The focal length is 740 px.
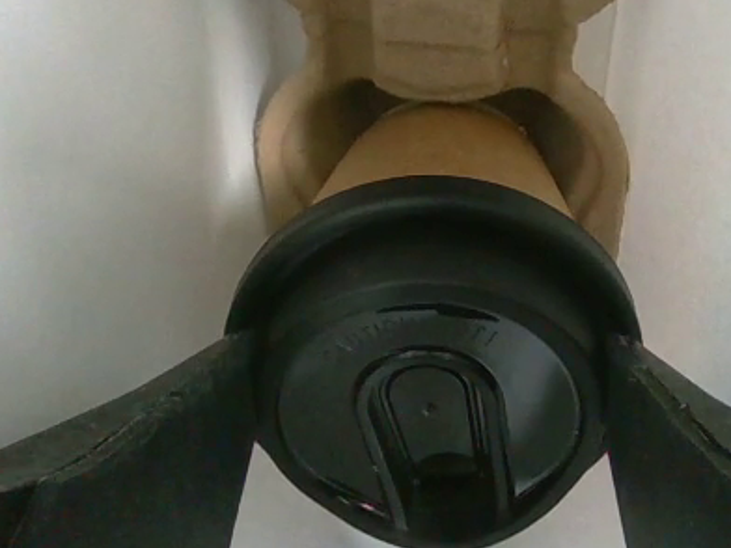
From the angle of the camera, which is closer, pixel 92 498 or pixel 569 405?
pixel 92 498

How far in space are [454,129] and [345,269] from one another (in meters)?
0.06

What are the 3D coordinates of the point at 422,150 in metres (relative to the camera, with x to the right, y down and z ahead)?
(0.013, -0.028, 0.162)

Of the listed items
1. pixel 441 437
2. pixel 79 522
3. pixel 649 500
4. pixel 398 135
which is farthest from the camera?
pixel 398 135

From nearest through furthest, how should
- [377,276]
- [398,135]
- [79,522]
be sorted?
1. [79,522]
2. [377,276]
3. [398,135]

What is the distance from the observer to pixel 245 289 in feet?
0.48

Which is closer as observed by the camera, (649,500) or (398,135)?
(649,500)

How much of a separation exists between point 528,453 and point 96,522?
90mm

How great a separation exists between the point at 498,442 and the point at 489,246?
0.04m

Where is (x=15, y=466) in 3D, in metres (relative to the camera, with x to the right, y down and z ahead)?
(-0.038, 0.021, 0.086)

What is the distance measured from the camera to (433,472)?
0.527 ft

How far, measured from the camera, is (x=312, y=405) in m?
0.15

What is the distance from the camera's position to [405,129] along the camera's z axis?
0.590 ft

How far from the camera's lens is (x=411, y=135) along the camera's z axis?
0.17 metres

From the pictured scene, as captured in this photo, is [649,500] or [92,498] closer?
[92,498]

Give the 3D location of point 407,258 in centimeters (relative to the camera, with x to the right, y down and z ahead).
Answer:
(0.8, -0.3, 13.0)

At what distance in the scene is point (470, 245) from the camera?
131 mm

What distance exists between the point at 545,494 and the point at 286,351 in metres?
0.07

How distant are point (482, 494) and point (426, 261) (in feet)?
0.20

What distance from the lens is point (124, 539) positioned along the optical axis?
9.4 cm

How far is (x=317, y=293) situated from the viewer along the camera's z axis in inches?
5.32

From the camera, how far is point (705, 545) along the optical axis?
82 mm
